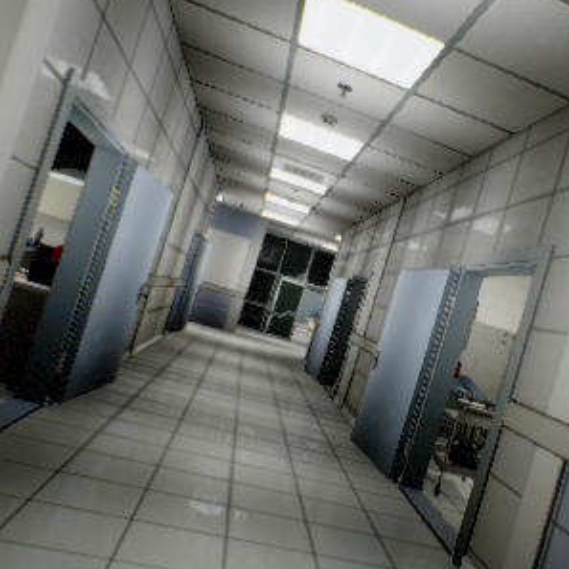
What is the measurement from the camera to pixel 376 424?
6203 mm

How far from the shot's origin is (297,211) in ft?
46.3

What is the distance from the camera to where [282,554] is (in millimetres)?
3386

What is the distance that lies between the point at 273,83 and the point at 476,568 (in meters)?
4.65

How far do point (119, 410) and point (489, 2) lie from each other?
4386 mm

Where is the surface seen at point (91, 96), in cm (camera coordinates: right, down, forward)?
(-108, -110, 401)

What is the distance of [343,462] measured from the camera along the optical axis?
19.1 feet

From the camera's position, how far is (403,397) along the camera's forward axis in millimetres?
5705

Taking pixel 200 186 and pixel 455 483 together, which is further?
pixel 200 186

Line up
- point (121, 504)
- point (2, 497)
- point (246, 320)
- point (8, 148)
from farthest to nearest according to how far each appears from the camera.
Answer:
point (246, 320) > point (121, 504) > point (2, 497) > point (8, 148)

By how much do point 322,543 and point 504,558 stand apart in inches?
43.1

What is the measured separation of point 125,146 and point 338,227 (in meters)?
9.65

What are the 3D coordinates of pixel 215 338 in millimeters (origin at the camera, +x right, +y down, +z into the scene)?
(-1425, 1262, 14772)

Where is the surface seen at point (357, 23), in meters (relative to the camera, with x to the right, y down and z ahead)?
(0.53, -1.78, 4.26)

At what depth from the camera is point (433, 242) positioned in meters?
6.74

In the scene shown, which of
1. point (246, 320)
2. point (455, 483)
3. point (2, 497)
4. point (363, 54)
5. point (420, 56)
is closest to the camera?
point (2, 497)

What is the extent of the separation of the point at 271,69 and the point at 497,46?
2.47 metres

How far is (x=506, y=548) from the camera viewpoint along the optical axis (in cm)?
325

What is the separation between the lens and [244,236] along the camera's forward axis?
17.6m

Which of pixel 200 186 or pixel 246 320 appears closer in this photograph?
pixel 200 186

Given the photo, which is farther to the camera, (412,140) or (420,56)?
(412,140)

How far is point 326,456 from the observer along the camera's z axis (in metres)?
5.89

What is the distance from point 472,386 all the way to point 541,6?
592cm
